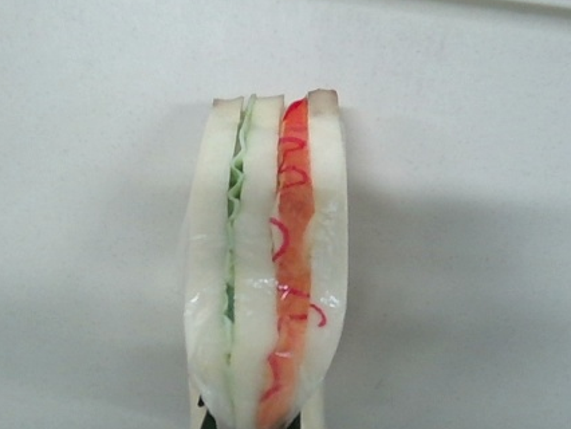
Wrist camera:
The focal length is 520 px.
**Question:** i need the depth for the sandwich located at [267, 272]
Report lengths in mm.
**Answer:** Close to 144 mm.

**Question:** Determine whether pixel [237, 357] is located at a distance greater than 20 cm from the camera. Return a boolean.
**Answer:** False

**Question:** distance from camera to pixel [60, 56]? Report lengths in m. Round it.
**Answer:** The camera is 0.21 m from pixel [60, 56].

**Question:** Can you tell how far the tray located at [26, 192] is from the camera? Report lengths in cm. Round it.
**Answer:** It's 23 cm away.

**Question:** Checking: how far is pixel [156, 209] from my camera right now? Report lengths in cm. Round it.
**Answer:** About 23 cm from the camera.

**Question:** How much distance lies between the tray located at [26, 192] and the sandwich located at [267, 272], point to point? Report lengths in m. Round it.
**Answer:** That's roughly 0.14 m.

